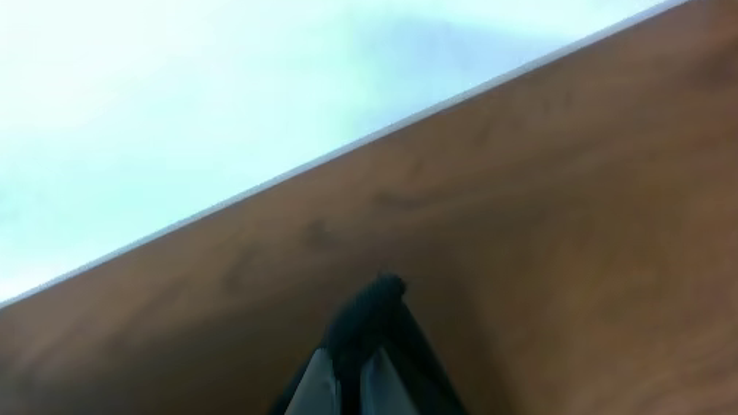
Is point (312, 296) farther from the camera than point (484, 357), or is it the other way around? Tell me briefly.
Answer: Point (312, 296), by depth.
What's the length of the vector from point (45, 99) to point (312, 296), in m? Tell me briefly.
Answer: Somewhere around 0.265 m.
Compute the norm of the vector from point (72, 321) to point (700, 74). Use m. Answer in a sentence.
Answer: The distance is about 0.661 m.
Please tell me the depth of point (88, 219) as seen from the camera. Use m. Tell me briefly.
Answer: 0.452 m.
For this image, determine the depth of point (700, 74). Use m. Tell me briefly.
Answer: Roughly 0.436 m.
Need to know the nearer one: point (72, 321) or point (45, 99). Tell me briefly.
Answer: Point (45, 99), I think.
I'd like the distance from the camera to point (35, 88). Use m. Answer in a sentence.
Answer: The camera is 0.336 m from point (35, 88).
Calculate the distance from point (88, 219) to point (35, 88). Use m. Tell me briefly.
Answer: Straight line: 0.156 m.
